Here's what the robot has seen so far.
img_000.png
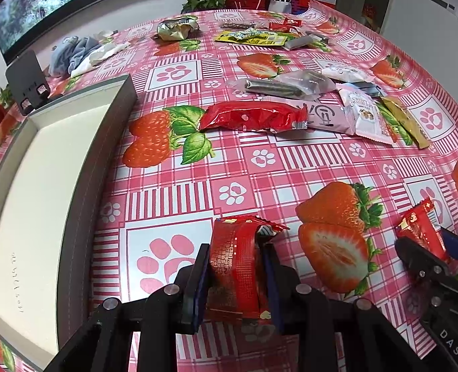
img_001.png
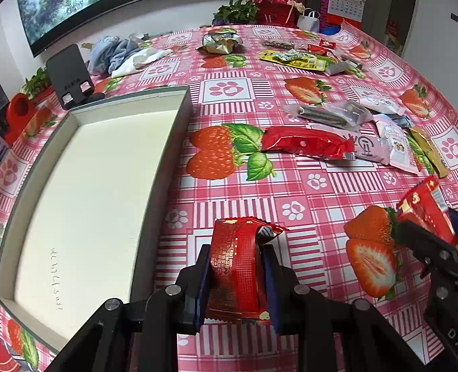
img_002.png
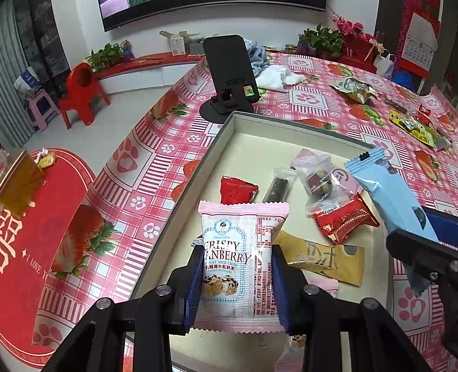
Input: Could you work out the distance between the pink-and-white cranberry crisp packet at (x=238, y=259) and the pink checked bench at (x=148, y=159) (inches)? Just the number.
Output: 8.3
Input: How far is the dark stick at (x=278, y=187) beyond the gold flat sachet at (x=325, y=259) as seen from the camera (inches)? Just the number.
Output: 2.2
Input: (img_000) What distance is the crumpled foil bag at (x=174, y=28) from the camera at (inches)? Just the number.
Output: 11.8
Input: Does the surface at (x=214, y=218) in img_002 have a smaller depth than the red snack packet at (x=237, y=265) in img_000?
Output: No
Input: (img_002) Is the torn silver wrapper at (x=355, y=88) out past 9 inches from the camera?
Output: Yes
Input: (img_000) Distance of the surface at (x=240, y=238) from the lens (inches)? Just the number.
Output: 3.9
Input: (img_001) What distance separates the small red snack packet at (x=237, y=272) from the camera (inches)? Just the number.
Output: 3.5
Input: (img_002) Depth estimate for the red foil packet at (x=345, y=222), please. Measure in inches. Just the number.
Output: 6.9
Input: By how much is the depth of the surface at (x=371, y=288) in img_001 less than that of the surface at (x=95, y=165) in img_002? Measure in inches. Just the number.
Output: 39.8
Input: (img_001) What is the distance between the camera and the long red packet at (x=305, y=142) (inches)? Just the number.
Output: 7.2
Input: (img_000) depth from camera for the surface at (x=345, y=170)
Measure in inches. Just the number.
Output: 6.1
